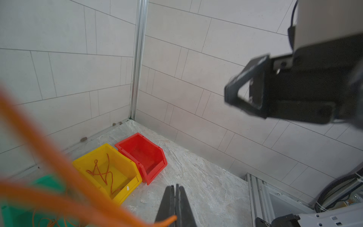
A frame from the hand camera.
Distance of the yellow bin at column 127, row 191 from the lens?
Approx. 38.1 centimeters.

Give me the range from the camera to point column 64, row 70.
Approx. 40.8 centimeters.

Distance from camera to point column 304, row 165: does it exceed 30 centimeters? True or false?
True.

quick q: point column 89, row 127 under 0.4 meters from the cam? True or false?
False.

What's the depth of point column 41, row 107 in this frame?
Approx. 39.3 centimeters.

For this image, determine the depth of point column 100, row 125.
Approx. 61.6 centimeters.

